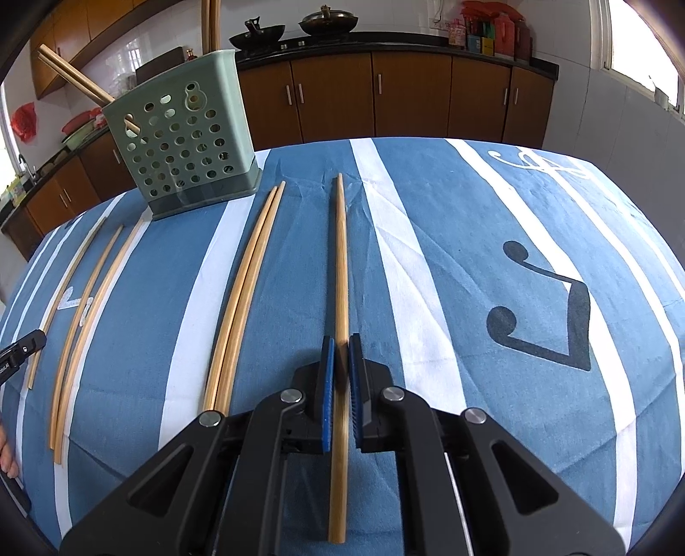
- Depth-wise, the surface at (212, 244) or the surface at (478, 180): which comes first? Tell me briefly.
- I'd say the surface at (212, 244).
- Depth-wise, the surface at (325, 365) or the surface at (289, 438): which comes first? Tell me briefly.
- I'd say the surface at (289, 438).
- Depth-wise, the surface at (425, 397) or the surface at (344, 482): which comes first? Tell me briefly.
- I'd say the surface at (344, 482).
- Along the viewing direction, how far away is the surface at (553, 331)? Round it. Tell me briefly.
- Its depth is about 0.12 m.
